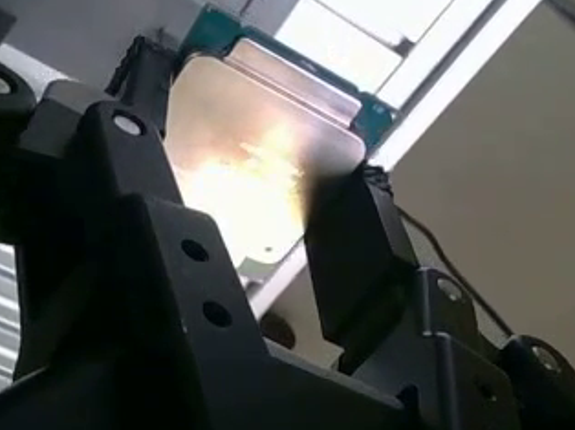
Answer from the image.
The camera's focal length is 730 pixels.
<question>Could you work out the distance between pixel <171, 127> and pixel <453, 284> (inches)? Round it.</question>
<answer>2 in</answer>
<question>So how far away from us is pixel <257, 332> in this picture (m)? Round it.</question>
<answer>0.08 m</answer>
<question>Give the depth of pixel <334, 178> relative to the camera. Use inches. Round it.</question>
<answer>6 in</answer>
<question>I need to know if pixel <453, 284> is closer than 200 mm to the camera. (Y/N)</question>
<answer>Y</answer>
